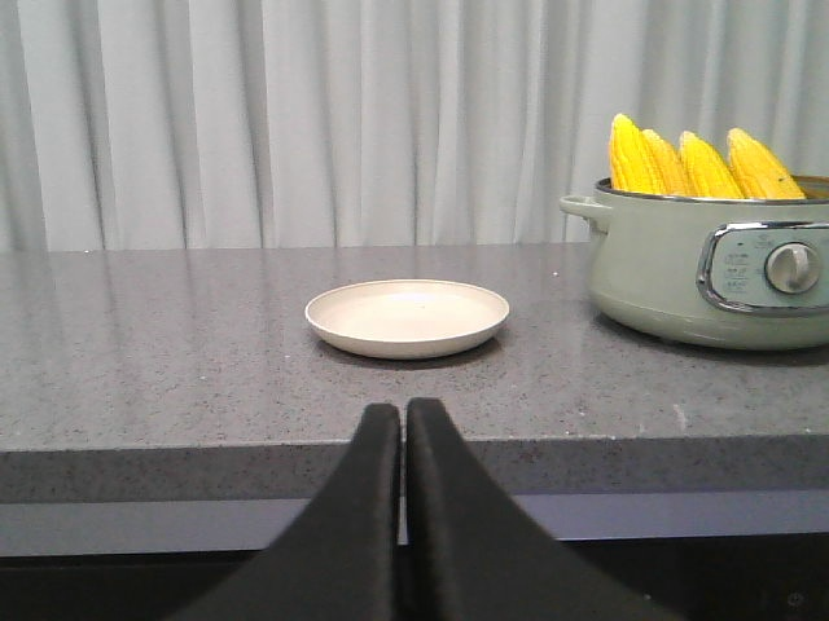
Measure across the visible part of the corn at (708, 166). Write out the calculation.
True span ≈ 3.6 cm
Endpoints: (690, 176), (722, 160)
Apparent span = √((722 − 690)² + (176 − 160)²) = 36 px
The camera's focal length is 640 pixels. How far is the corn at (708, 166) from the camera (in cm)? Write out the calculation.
Distance from the camera = focal length × true span / apparent span = 640 × 3.6 / 36 = 64.0 cm
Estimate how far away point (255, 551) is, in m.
0.45
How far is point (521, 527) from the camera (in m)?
0.08
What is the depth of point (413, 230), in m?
1.04
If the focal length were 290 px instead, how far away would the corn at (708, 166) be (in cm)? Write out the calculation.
Distance from the camera = focal length × true span / apparent span = 290 × 3.6 / 36 = 29.0 cm
